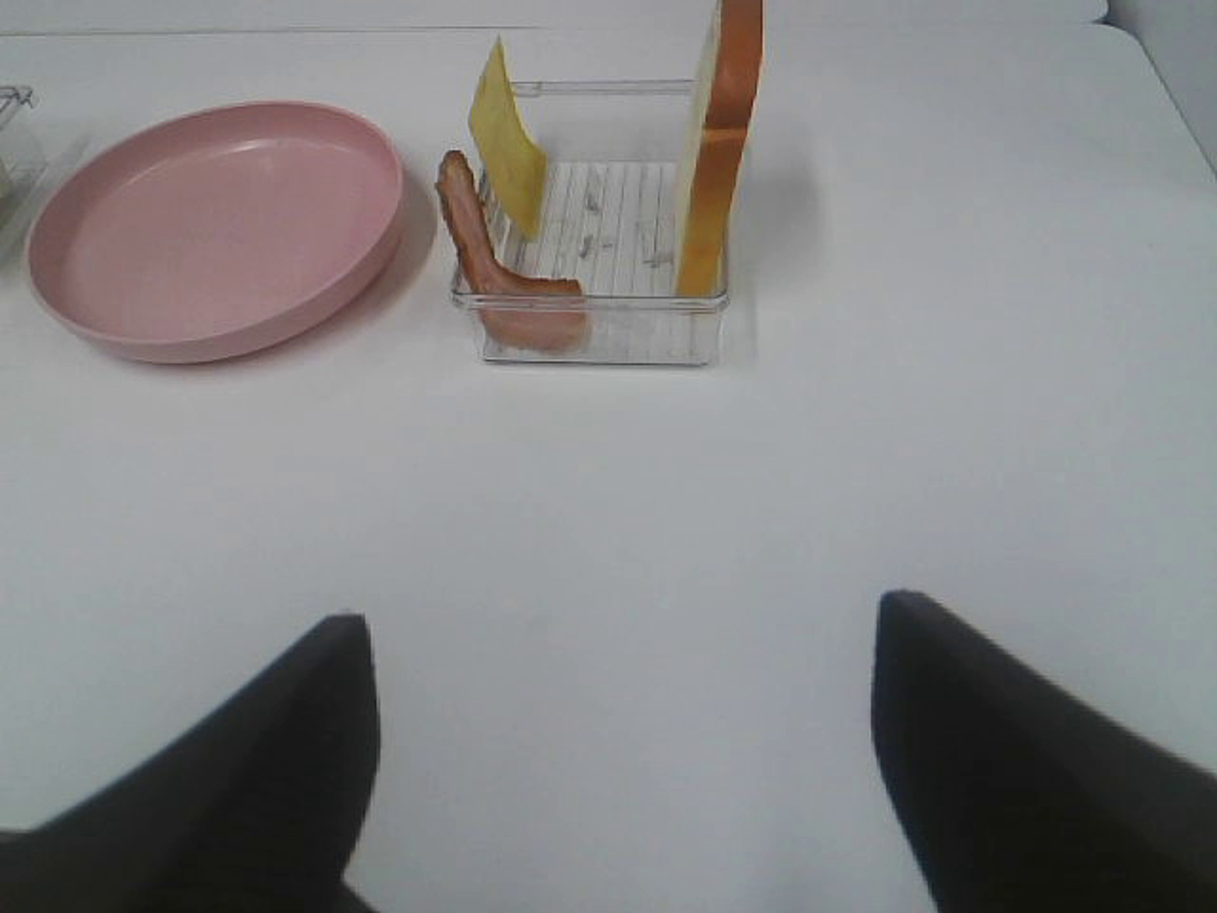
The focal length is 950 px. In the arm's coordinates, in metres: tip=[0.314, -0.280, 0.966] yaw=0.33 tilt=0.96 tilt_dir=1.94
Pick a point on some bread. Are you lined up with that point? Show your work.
Bread: pixel (729, 71)
Where the gripper would land if it went straight down: below the picture
Offset right in the picture: about 0.047 m
Offset up in the picture: about 0.321 m
Picture right, in the arm's axes = (cos(yaw), sin(yaw)) = (cos(0.33), sin(0.33)) = (0.946, 0.324)
Picture up, in the arm's axes = (-sin(yaw), cos(yaw)) = (-0.324, 0.946)
Move = offset right * picture right + offset up * picture up = 0.047 * (0.946, 0.324) + 0.321 * (-0.324, 0.946) = (-0.060, 0.319) m
New position = tip + move = (0.314, -0.280) + (-0.060, 0.319) = (0.254, 0.039) m
Distance to move = sqrt((-0.060)^2 + 0.319^2) = 0.325 m
Lined up (within 0.02 m)? 0.325 >= 0.02, so no
